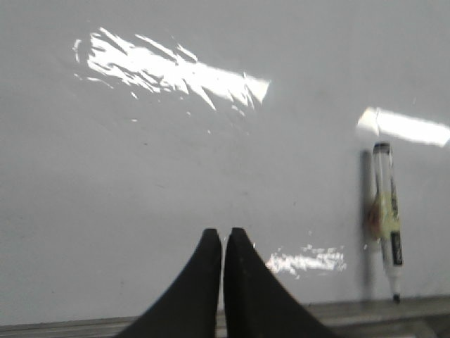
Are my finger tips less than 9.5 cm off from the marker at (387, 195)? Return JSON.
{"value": false}

